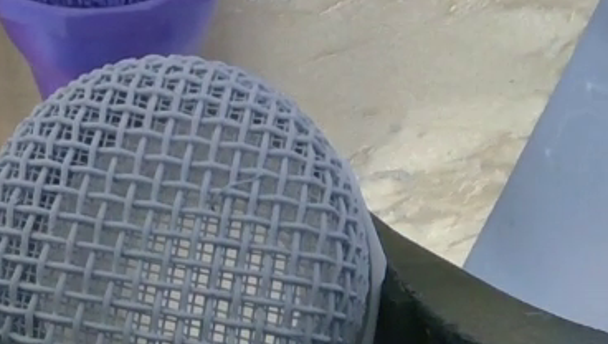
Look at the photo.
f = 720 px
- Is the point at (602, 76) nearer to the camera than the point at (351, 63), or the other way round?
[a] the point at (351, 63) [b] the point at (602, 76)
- [a] the point at (351, 63)
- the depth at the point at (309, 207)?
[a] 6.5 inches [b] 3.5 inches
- [b] 3.5 inches
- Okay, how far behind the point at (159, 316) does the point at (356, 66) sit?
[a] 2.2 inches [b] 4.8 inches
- [b] 4.8 inches
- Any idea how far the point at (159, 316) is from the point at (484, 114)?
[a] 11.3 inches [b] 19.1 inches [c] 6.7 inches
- [c] 6.7 inches
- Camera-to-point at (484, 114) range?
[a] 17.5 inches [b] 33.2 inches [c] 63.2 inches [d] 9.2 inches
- [d] 9.2 inches
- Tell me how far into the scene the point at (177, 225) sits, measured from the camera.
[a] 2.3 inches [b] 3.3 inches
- [b] 3.3 inches
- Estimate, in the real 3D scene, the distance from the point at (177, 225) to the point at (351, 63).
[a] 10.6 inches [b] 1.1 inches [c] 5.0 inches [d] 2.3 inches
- [c] 5.0 inches
